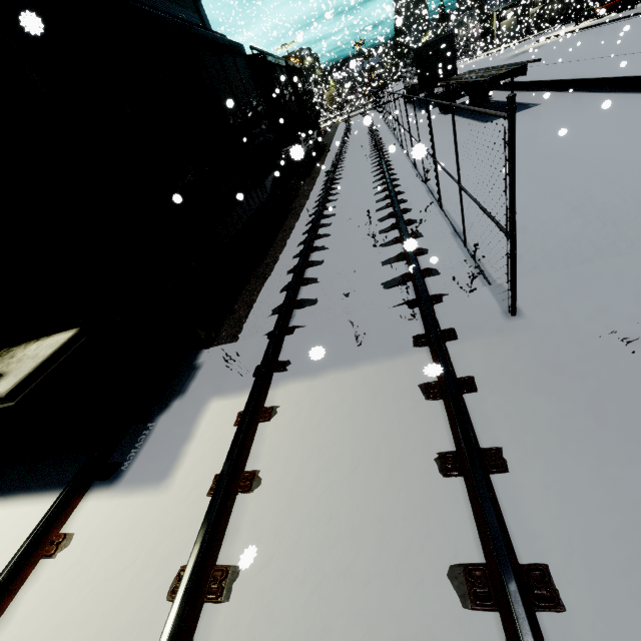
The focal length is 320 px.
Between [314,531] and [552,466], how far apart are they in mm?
1759

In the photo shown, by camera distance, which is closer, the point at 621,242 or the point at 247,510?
the point at 247,510

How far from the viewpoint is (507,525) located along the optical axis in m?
2.05

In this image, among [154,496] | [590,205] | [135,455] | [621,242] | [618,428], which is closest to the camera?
[618,428]

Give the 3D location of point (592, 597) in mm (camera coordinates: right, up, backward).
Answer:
(1426, -1452, -1681)

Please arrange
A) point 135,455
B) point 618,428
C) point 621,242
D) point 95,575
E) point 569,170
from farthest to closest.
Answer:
point 569,170
point 621,242
point 135,455
point 95,575
point 618,428

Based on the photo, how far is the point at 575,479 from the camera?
2.12m

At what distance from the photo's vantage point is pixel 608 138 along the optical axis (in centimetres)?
795

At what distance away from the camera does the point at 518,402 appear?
2.68 metres

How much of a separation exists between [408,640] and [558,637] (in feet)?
2.47

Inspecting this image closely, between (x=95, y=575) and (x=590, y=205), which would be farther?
(x=590, y=205)

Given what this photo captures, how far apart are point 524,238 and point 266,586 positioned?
17.8 feet

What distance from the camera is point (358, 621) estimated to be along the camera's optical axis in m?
1.92

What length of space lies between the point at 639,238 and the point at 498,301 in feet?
9.13

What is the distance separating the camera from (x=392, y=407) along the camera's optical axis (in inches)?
121

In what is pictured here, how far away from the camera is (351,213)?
857 centimetres

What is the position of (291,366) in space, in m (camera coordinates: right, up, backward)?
(-0.36, -0.58, -4.09)

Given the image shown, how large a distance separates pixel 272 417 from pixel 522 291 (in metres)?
3.22

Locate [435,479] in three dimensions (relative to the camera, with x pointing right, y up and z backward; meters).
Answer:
(0.86, -1.19, -2.41)

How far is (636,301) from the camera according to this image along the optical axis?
311 cm

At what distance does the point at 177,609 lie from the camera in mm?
2121

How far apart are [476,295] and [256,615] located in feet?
12.3
